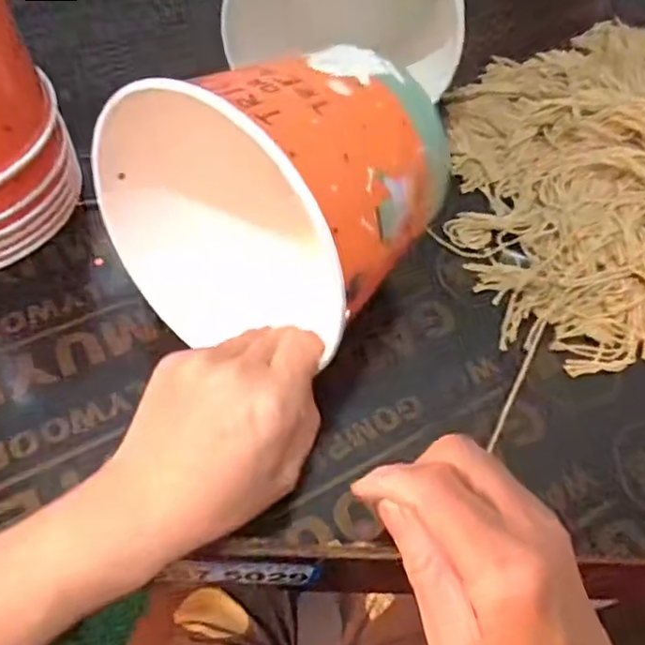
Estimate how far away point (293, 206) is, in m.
0.256
